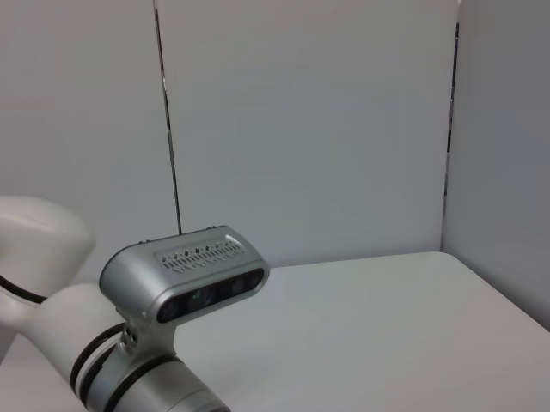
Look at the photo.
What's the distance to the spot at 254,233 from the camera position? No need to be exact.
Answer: Roughly 75 cm
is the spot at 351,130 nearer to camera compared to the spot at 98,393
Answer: No
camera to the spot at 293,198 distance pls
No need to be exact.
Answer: Roughly 74 cm
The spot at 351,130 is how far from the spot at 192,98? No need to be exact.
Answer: Roughly 22 cm
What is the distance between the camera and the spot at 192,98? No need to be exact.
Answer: Roughly 67 cm
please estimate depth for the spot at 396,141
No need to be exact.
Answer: Roughly 74 cm
